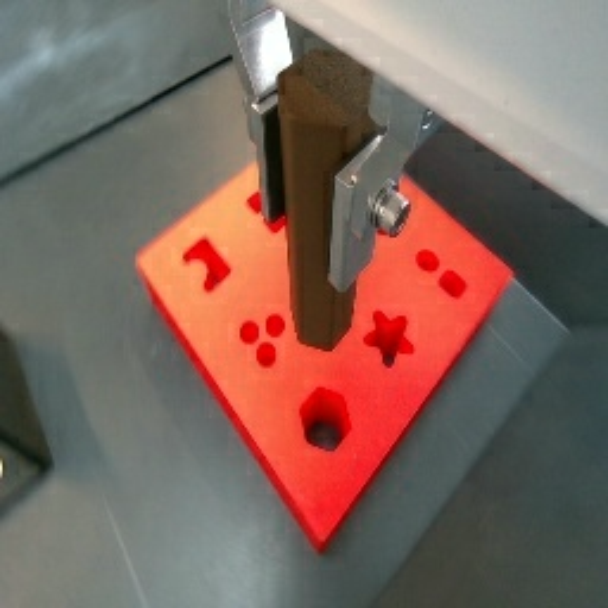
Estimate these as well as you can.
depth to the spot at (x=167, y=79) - 49.6 cm
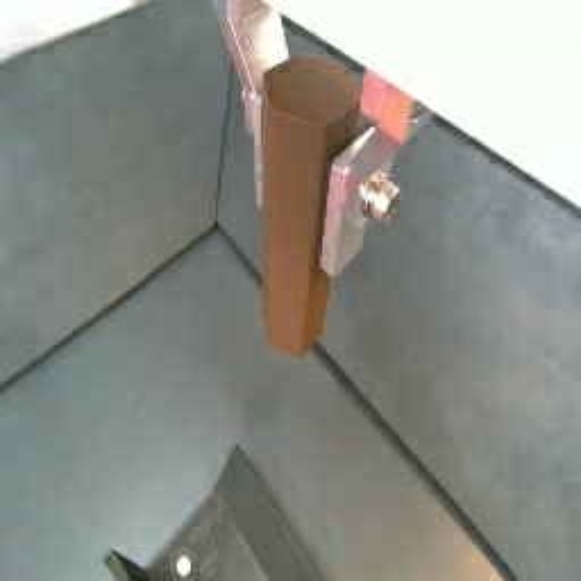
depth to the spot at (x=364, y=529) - 30.5 cm
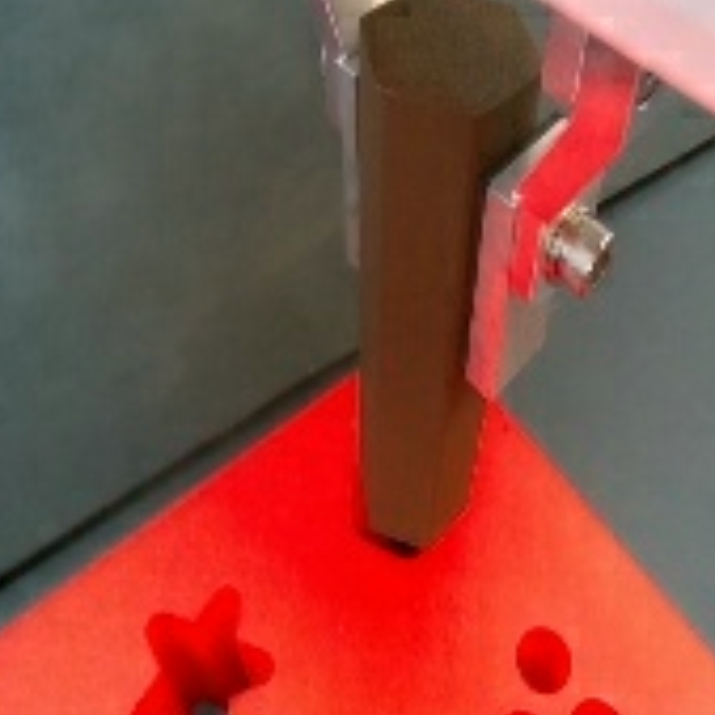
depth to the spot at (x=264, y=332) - 28.6 cm
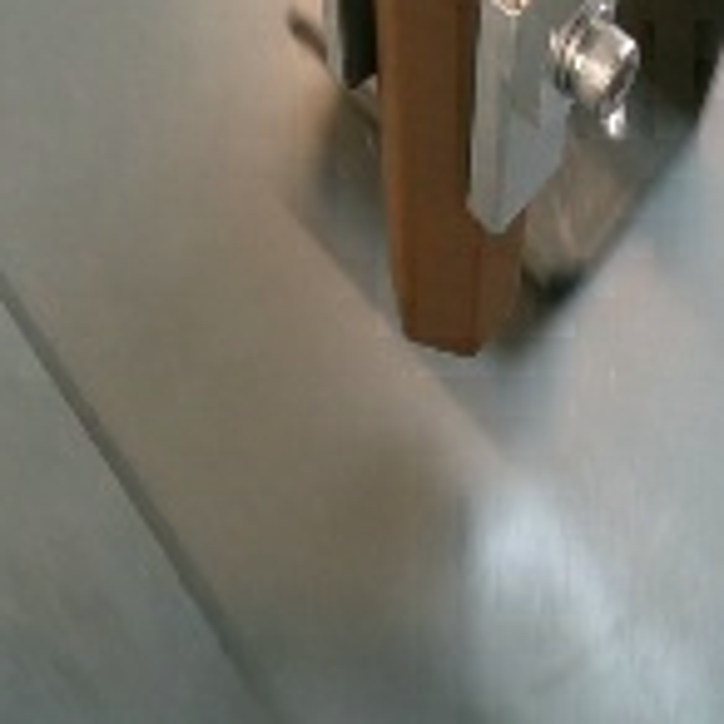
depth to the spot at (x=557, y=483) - 24.5 cm
